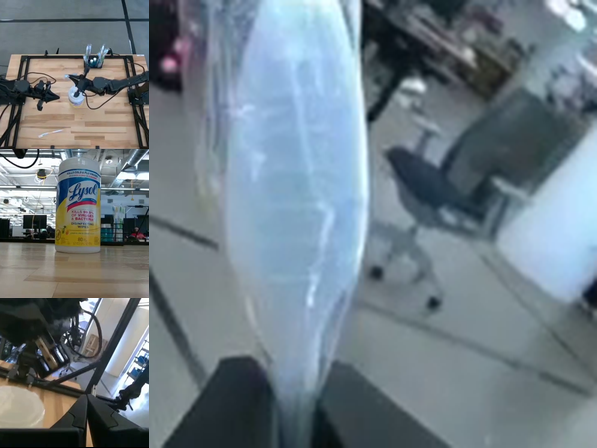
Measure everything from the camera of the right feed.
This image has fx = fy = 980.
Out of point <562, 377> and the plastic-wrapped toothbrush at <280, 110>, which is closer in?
plastic-wrapped toothbrush at <280, 110>
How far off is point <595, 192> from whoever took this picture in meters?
6.05
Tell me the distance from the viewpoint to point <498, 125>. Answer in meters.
4.74
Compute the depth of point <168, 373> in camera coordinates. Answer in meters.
2.63
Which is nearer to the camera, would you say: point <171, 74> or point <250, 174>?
point <250, 174>
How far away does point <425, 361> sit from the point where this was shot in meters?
4.01
